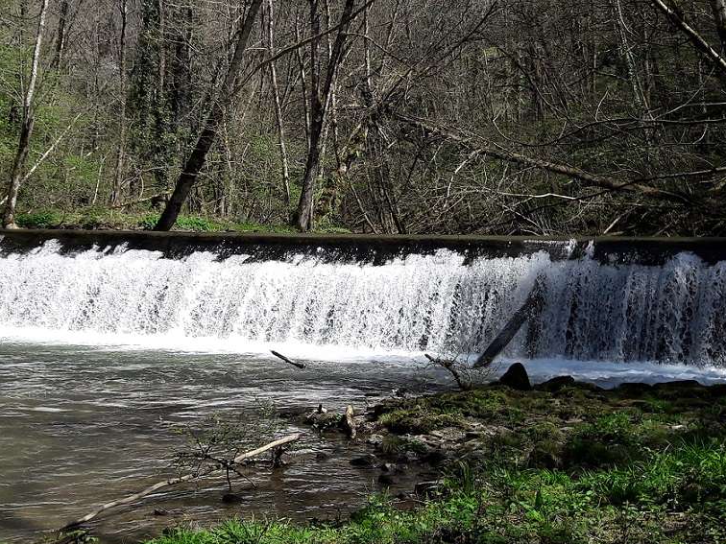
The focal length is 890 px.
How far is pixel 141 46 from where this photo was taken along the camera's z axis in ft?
81.4

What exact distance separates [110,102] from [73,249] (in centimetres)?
1123

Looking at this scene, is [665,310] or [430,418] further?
[665,310]

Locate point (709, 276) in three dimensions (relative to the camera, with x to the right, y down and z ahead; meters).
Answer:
(4.61, 0.07, 12.02)

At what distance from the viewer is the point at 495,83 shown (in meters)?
22.6

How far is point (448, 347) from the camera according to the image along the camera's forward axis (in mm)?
12994

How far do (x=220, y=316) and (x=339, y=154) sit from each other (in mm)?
8945

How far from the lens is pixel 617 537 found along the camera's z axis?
4.07 m

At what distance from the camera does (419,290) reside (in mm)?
13520

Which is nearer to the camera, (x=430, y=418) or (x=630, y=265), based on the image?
(x=430, y=418)

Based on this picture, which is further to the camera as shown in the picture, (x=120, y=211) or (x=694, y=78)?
(x=120, y=211)

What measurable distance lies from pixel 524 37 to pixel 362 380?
11.4 meters

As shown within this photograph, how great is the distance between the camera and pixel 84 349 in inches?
513

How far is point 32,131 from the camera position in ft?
76.9

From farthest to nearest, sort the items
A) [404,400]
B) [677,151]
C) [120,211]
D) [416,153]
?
[120,211] → [416,153] → [404,400] → [677,151]

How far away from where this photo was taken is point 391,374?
1126 centimetres

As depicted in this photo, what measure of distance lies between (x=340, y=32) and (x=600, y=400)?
39.0ft

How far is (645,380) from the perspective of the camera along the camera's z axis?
10.9 metres

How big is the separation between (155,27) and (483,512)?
21.9 metres

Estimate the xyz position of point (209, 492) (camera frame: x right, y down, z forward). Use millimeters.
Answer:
(-1072, 1547, 6197)

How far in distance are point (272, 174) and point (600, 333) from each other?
1406 cm

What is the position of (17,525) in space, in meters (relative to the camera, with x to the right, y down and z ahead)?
(-2.18, 1.60, 5.55)

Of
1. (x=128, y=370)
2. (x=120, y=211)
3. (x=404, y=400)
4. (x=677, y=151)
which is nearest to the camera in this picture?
(x=677, y=151)
